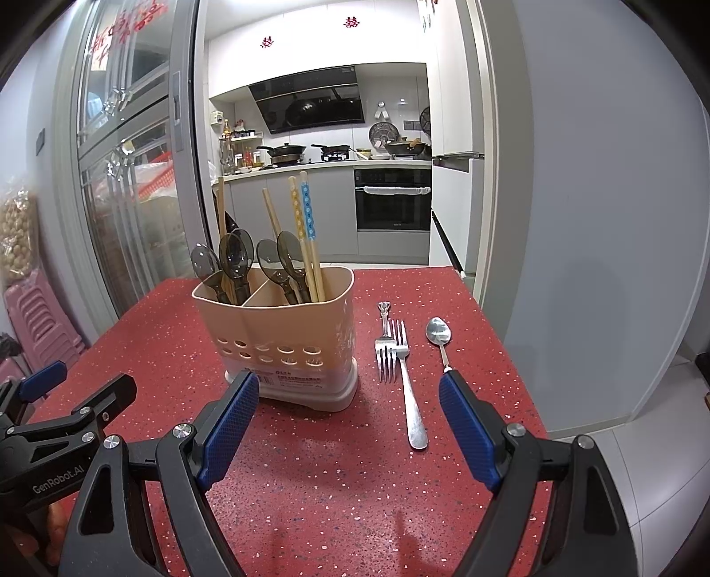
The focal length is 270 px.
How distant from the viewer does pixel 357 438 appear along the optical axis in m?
0.239

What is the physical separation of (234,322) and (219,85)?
2536mm

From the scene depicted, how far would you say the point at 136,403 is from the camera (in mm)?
267

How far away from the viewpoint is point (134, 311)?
0.495m

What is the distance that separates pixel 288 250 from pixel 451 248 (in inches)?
26.06

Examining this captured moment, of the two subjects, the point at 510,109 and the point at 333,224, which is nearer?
the point at 510,109

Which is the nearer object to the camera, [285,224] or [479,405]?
[479,405]

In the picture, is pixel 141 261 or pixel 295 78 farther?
pixel 295 78

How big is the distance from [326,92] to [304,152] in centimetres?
58.8

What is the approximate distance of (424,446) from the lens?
22.0 centimetres

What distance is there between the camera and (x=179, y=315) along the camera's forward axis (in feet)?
1.531

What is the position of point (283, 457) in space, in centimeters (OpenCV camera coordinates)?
(-6.0, 14.4, 22.2)

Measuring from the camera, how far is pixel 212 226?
614mm

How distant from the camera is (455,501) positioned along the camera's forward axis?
168mm

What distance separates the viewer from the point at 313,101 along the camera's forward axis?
188.4cm

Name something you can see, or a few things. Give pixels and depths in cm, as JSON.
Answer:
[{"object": "red speckled table", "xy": [311, 466], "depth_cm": 21.4}, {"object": "kitchen", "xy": [320, 147], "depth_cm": 186.1}, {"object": "spoon", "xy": [439, 337], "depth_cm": 35.1}, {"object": "beige holder", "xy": [284, 337], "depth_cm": 22.9}]

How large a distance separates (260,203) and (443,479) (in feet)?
7.158

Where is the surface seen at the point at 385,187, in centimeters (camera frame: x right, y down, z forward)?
(25.6, -79.0, 173.4)
